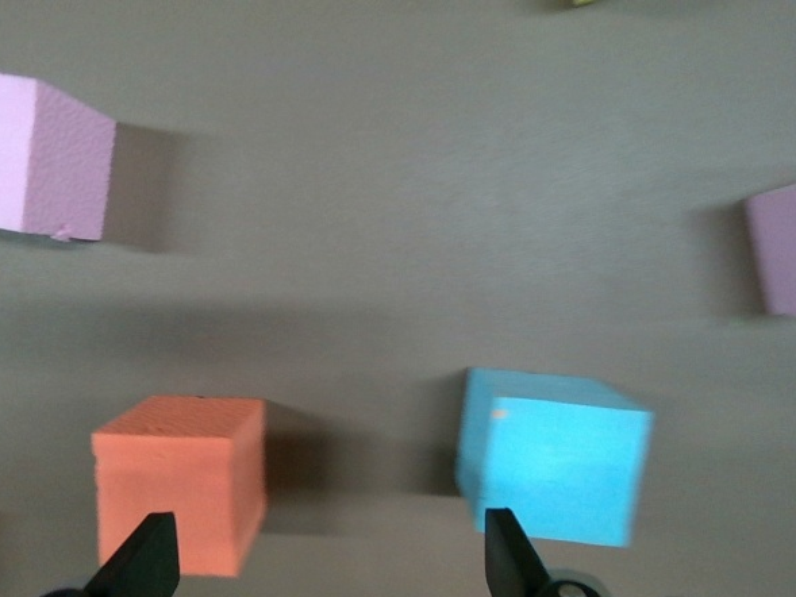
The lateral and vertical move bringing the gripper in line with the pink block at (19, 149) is 0.124 m to the left and 0.124 m up.
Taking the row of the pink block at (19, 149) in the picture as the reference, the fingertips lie below it.
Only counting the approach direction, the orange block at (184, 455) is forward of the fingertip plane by 0.052 m.
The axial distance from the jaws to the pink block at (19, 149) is 0.055 m.
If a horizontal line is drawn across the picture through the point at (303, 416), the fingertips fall below it.
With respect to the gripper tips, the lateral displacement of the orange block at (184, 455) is 0.064 m to the left.
